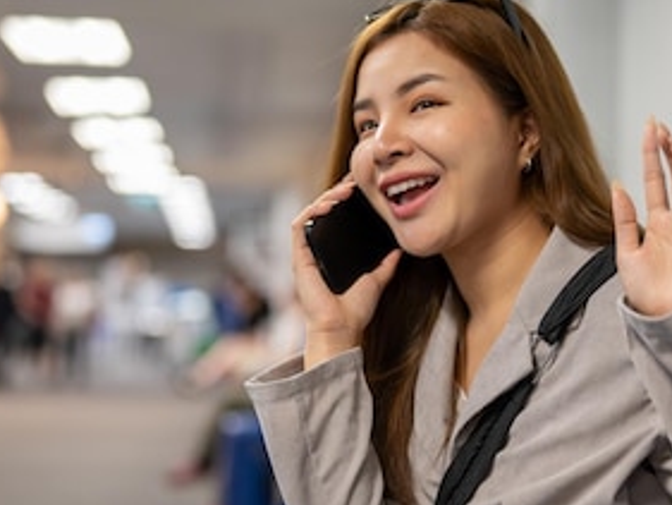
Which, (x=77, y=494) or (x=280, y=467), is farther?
(x=77, y=494)

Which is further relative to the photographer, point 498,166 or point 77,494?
point 77,494

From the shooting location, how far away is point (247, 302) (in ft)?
32.2

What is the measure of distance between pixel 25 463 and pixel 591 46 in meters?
5.51

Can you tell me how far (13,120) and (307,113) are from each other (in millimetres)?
2492

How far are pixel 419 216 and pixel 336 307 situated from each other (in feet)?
0.49

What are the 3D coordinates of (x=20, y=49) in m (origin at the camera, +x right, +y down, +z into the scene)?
(-1.94, -1.25, 8.72)

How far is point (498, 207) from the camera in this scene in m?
1.57

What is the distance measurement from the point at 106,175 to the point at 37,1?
9941 millimetres

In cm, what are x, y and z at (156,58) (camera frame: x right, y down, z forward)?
(-116, -125, 920)

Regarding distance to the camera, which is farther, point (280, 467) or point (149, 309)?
point (149, 309)

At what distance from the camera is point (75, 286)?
60.7ft

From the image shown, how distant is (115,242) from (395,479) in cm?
3833

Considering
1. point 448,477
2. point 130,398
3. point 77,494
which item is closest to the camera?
point 448,477

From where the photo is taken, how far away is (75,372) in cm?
2004

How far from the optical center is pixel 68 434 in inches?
419

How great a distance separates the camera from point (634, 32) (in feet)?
13.0

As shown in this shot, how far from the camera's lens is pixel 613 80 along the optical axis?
4156 mm

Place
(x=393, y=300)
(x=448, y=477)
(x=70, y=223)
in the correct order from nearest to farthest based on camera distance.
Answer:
(x=448, y=477) < (x=393, y=300) < (x=70, y=223)

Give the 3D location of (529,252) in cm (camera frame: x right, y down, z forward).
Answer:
(22, 0, 159)

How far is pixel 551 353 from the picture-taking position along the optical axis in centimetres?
142

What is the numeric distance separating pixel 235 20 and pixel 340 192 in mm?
6503

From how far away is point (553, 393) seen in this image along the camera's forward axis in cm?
139
